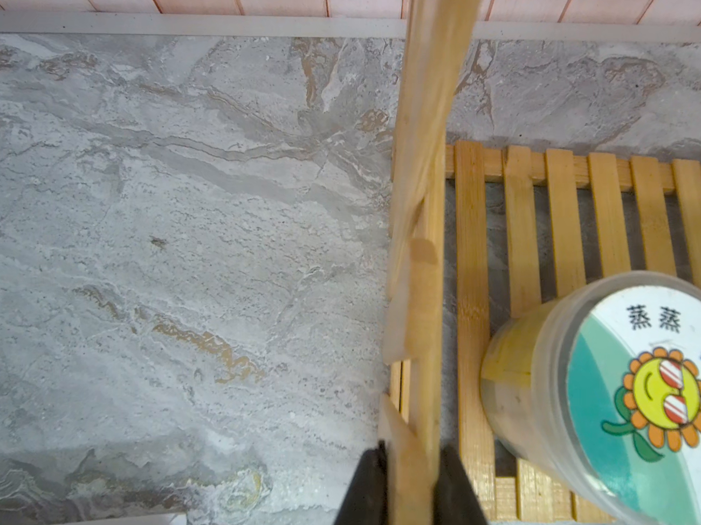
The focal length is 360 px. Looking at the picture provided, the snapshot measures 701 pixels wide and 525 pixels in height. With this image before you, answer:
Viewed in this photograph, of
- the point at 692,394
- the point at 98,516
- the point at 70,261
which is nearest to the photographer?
the point at 692,394

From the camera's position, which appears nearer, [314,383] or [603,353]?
[603,353]

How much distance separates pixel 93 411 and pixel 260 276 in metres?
0.111

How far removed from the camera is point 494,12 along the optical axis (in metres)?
0.292

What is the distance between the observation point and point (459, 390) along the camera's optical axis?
0.193m

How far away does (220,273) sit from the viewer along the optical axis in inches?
9.62

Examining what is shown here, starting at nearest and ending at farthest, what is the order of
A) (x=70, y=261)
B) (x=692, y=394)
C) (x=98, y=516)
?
1. (x=692, y=394)
2. (x=98, y=516)
3. (x=70, y=261)

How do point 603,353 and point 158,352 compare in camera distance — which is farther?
point 158,352

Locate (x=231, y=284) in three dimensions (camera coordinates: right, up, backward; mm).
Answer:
(-72, -13, -242)

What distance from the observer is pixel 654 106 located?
0.251m

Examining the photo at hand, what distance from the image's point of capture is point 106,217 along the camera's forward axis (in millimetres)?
260

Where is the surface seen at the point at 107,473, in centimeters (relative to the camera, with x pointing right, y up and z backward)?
(-12.8, -10.7, -22.3)

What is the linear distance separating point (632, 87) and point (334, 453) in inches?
13.16

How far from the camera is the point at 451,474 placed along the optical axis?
0.077 metres

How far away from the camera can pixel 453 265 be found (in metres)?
0.220

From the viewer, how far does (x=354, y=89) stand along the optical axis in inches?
10.66

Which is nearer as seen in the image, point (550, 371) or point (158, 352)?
point (550, 371)

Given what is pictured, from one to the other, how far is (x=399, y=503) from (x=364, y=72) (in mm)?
271

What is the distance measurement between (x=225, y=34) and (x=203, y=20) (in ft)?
0.069

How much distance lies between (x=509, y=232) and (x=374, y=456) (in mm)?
171

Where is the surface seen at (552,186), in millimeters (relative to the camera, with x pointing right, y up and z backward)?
(133, 47, -219)

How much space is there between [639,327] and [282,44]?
0.288 meters

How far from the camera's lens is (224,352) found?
23.3cm
